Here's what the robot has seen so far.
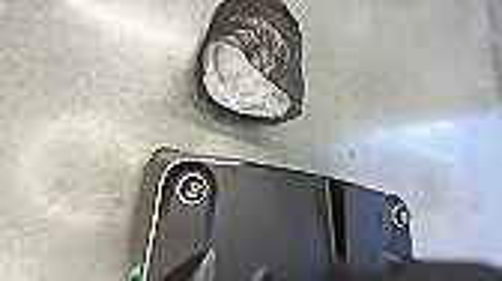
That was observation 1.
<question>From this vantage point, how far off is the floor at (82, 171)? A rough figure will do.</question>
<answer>approx. 68 cm</answer>
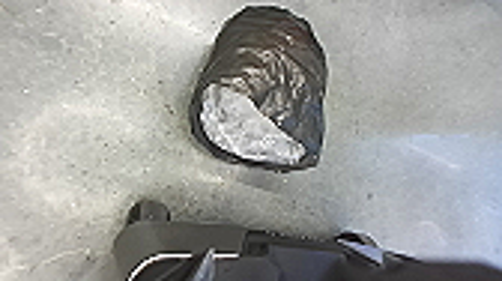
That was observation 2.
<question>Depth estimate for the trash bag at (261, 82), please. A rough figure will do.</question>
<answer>approx. 47 cm</answer>
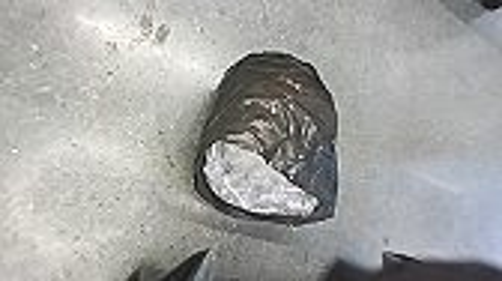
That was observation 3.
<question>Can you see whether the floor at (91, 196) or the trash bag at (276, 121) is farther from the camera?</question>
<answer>the floor</answer>
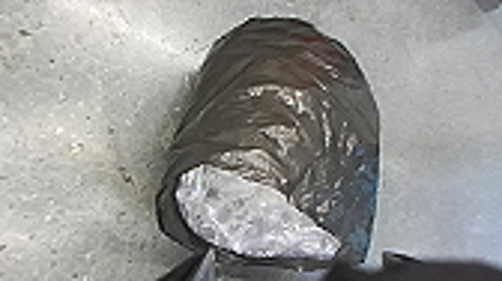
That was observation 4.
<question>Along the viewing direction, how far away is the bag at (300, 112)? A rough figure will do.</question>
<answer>approx. 25 cm</answer>
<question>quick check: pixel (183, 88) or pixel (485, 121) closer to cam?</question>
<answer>pixel (183, 88)</answer>
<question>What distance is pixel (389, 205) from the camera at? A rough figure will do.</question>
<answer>approx. 71 cm</answer>
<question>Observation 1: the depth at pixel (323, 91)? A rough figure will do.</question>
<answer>approx. 103 cm</answer>
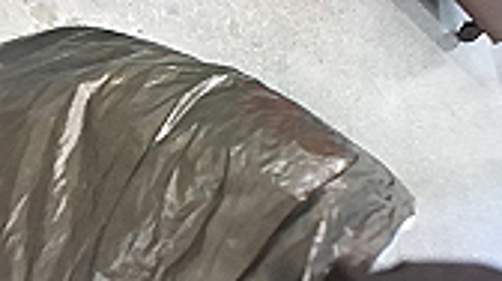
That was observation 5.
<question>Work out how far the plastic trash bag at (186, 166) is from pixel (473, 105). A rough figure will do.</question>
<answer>approx. 147 cm</answer>
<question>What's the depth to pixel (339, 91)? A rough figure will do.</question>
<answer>approx. 71 cm</answer>
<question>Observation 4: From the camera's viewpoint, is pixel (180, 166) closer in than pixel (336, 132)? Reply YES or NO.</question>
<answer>YES</answer>
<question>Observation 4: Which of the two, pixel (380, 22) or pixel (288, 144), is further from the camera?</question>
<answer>pixel (380, 22)</answer>
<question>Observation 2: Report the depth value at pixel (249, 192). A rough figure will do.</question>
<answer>approx. 73 cm</answer>
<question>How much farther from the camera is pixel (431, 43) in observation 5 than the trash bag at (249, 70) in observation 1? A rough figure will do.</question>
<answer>44 cm</answer>
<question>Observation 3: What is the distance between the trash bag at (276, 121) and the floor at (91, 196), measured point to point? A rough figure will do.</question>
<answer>approx. 39 cm</answer>
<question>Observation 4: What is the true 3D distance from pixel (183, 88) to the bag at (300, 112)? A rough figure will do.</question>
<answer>approx. 26 cm</answer>
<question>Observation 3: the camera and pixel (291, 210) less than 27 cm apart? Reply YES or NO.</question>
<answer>NO</answer>
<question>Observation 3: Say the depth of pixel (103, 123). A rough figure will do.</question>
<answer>approx. 55 cm</answer>
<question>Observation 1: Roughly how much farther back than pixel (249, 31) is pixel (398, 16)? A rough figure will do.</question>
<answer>approx. 65 cm</answer>
